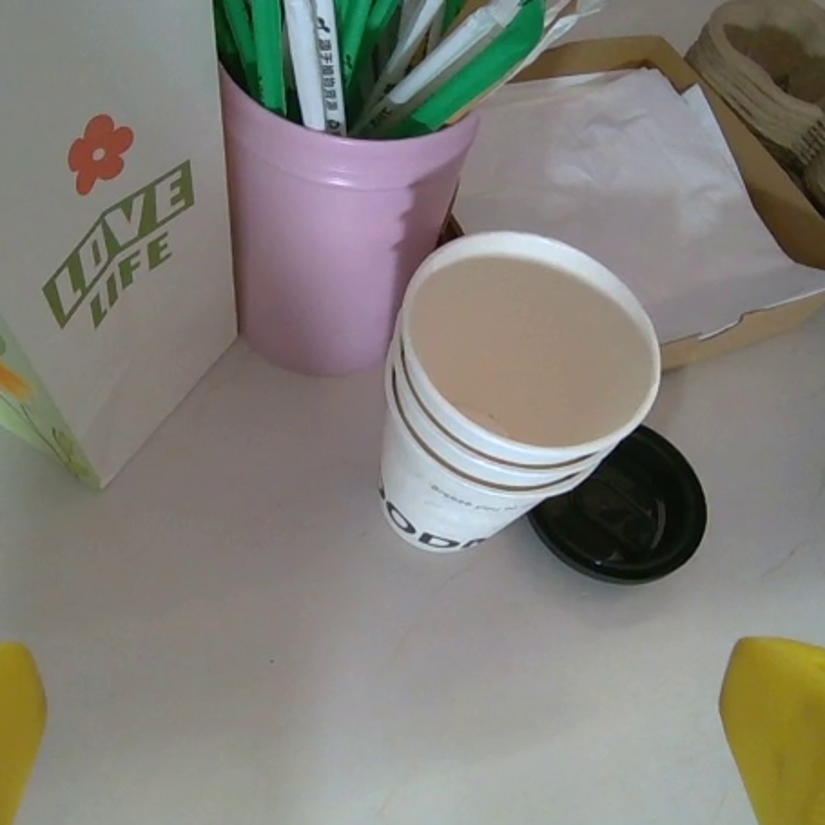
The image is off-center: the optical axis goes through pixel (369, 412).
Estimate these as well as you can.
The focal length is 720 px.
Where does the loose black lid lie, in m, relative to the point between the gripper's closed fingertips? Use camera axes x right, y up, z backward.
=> 0.125, -0.014, -0.268
